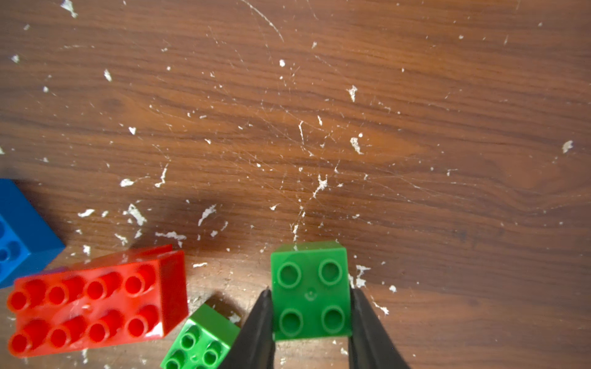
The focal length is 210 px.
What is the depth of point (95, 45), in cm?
16.5
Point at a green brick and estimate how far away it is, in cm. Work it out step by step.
Location: (308, 268)
Opposite edges: (271, 293), (349, 287)
Size in pixels = √((349 - 271)² + (293 - 287)²) = 78 px
Physical size ≈ 3.1 cm
Depth = focal length · physical size / size in pixels = 210 · 3.1 / 78 = 8.3 cm
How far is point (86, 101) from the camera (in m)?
0.161
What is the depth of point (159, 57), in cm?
16.3
